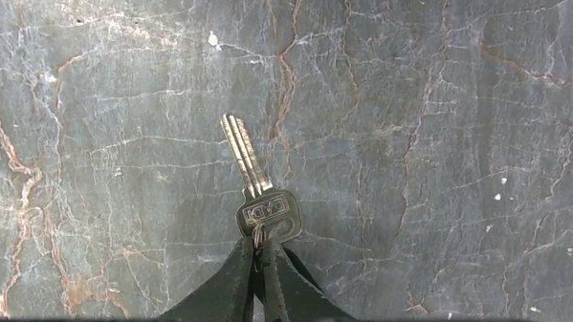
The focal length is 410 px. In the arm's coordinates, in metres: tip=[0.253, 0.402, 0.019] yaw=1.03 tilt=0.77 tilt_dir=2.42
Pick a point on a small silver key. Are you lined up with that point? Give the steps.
Small silver key: at (268, 212)
Where the gripper would land if lowered straight down: (252, 238)
Gap right in the picture: about 0.006 m
Gap up in the picture: about 0.011 m
Picture right, in the arm's axes = (cos(yaw), sin(yaw)) = (cos(1.03), sin(1.03)) = (0.515, 0.857)
Picture up, in the arm's axes = (-sin(yaw), cos(yaw)) = (-0.857, 0.515)
Move = gap right * picture right + gap up * picture up = 0.006 * (0.515, 0.857) + 0.011 * (-0.857, 0.515) = (-0.006, 0.011) m
New position = tip + move = (0.253, 0.402) + (-0.006, 0.011) = (0.247, 0.413) m
Length of the move = sqrt((-0.006)^2 + 0.011^2) = 0.013 m
Lined up (within 0.02 m)? 0.013 < 0.02, so yes
